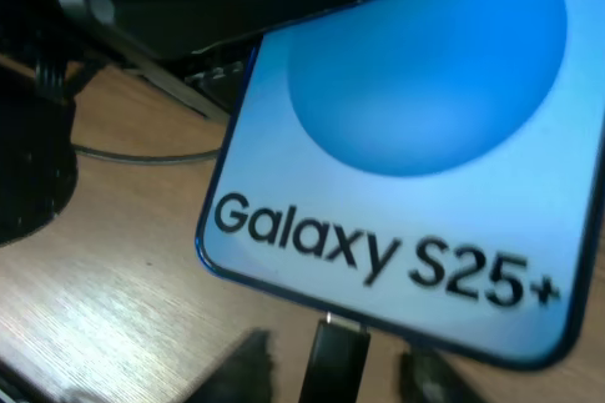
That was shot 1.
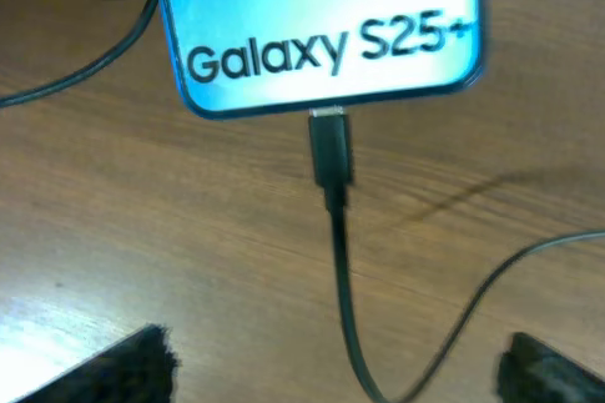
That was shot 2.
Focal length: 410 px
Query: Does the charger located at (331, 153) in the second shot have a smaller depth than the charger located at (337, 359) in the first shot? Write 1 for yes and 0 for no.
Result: 0
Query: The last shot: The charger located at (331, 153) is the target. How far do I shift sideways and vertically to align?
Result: Left by 0.1 inches and up by 1.5 inches.
